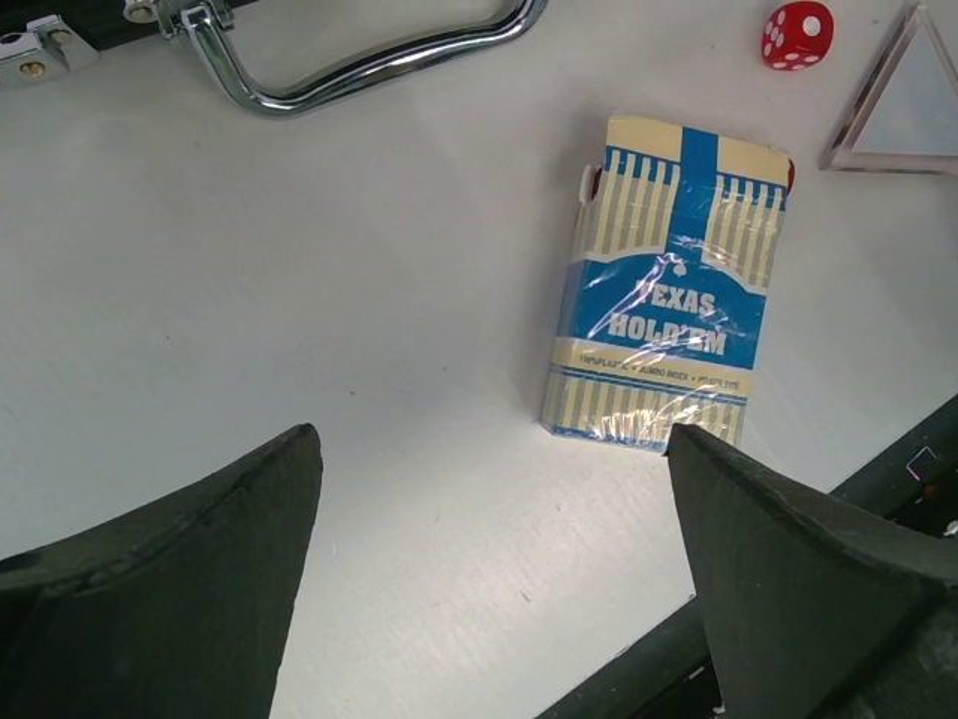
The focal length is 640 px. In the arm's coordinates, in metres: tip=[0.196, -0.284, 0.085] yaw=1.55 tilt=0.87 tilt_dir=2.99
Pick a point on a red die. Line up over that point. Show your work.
Red die: pixel (795, 56)
Where the gripper would land: (464, 409)
Error right in the image ≈ 0.115 m
Error up in the image ≈ 0.122 m
Image right, in the arm's axes = (cos(yaw), sin(yaw)) = (cos(1.55), sin(1.55)) = (0.021, 1.000)
Image up, in the arm's axes = (-sin(yaw), cos(yaw)) = (-1.000, 0.021)
Move = error right · image right + error up · image up = 0.115 · (0.021, 1.000) + 0.122 · (-1.000, 0.021) = (-0.120, 0.118) m
Target = tip + move = (0.196, -0.284) + (-0.120, 0.118) = (0.076, -0.166) m
Length of the move = √((-0.120)² + 0.118²) = 0.168 m
Lined up to begin with (within 0.02 m)? 0.168 ≥ 0.02, so no
